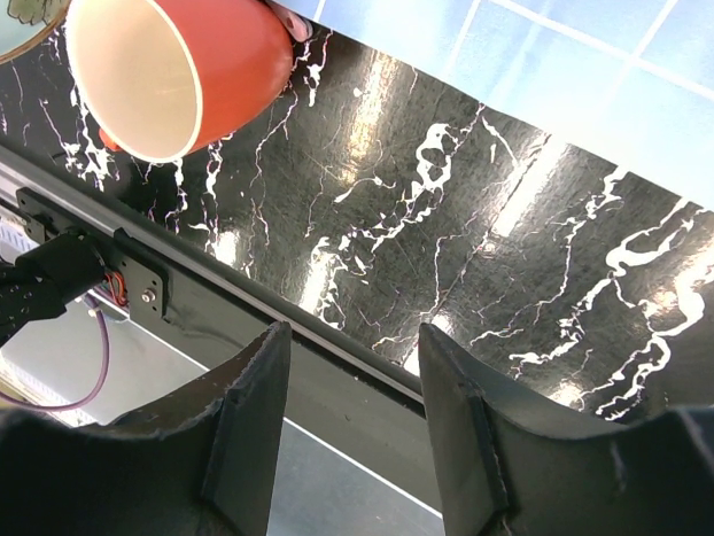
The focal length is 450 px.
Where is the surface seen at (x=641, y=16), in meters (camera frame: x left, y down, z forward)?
(-0.129, -0.114, 0.203)

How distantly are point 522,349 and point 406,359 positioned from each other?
3.84 inches

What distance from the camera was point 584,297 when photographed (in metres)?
0.286

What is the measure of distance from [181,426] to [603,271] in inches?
10.68

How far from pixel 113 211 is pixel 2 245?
251 millimetres

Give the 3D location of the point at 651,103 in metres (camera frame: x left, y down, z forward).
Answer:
(-0.145, -0.081, 0.219)

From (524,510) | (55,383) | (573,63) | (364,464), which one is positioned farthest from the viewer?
(55,383)

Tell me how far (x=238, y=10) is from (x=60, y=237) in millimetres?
349

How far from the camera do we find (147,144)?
23.8 centimetres

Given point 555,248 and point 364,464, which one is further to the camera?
point 364,464

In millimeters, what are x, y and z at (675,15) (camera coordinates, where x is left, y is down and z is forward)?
(-141, -112, 199)

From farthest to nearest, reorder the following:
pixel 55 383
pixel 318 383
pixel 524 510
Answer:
pixel 55 383 → pixel 318 383 → pixel 524 510

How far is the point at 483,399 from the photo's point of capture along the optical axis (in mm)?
84

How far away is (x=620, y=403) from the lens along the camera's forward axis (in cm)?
31.4

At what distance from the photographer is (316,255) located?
0.363m

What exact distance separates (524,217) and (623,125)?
0.072 metres

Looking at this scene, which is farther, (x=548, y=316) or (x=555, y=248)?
(x=548, y=316)

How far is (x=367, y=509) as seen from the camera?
0.528 m

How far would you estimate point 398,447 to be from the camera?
1.446 feet

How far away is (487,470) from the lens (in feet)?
0.239

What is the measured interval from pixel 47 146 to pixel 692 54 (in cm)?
51.1

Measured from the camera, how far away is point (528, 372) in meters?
0.334

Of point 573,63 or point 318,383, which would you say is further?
point 318,383
